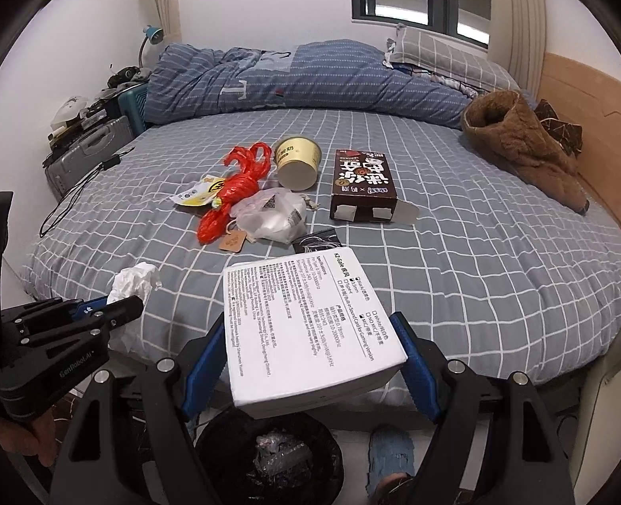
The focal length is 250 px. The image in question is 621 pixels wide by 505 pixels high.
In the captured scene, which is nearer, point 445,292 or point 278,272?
point 278,272

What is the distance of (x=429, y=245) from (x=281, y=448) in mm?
586

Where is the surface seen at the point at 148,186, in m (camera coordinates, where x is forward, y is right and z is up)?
(0.462, -0.375, 0.154)

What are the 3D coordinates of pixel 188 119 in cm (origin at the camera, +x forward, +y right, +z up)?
(91.3, -56.6, 61.6)

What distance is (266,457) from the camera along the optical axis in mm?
464

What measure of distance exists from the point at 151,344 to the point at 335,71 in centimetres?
97.6

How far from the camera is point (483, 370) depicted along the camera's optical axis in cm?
19.9

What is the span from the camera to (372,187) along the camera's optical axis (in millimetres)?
329

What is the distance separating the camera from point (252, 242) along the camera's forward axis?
31.7cm

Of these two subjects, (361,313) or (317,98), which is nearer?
(361,313)

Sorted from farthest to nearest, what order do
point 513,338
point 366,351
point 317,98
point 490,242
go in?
point 317,98
point 490,242
point 513,338
point 366,351

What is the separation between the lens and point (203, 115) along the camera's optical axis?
0.907m

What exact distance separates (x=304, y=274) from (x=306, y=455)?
63.3cm

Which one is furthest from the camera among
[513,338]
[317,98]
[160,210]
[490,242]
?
[317,98]

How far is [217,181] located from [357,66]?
73.6 centimetres

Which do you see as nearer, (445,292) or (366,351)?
(366,351)

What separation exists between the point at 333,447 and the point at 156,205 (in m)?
0.549

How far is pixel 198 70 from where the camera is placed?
30.96 inches

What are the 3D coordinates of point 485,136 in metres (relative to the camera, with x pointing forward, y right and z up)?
(0.512, 0.501, 0.335)

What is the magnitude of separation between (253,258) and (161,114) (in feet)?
3.381

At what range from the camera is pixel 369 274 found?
0.270 meters

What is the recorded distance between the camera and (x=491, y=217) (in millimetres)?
355

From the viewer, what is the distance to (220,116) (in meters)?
0.883
